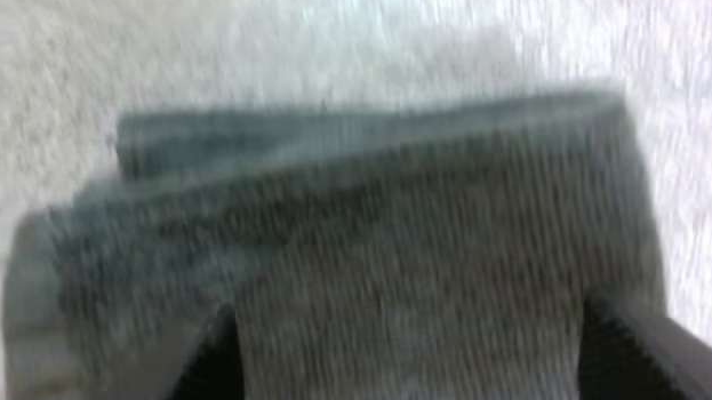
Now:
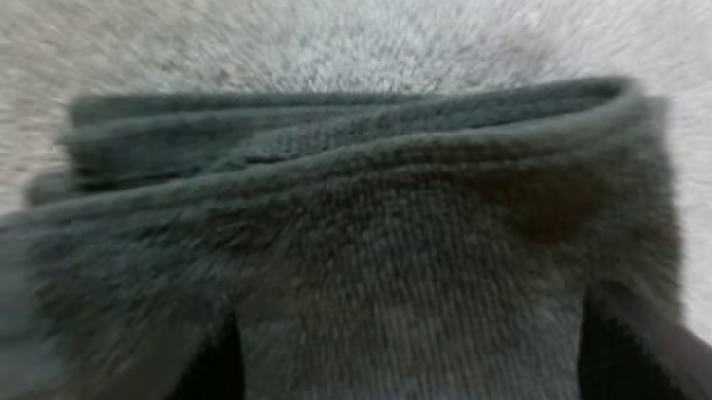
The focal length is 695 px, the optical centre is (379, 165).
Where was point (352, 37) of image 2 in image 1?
[363, 57]
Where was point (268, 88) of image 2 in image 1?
[292, 95]
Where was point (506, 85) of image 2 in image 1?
[494, 93]
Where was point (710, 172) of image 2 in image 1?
[669, 169]
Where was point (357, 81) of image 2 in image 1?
[367, 90]
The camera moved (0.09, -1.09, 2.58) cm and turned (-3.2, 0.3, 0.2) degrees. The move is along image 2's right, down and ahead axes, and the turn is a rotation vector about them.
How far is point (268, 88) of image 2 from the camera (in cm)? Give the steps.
In image 1: (292, 95)
Lens distortion: small
Corrected for the turn = (292, 95) rotated by (3.2, -0.3, -0.2) degrees = (287, 56)
Shift in y = 56 - 88 = -32 px
Pixels from centre = 56 - 165 = -109 px
Depth = (focal length * move down - pixels from centre * move ahead) / shift = (695 * (-1.09) - (-109) * 2.58) / (-32) = (-757.55 - (-281.22)) / (-32) = -476.33 / (-32) = 14.9 cm
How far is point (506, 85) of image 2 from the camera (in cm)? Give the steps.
In image 1: (494, 93)
Lens distortion: small
Corrected for the turn = (494, 93) rotated by (3.2, -0.3, -0.2) degrees = (491, 53)
Shift in y = 53 - 85 = -32 px
Pixels from centre = 53 - 165 = -112 px
Depth = (focal length * move down - pixels from centre * move ahead) / shift = (695 * (-1.09) - (-112) * 2.58) / (-32) = (-757.55 - (-288.96)) / (-32) = -468.59 / (-32) = 14.6 cm
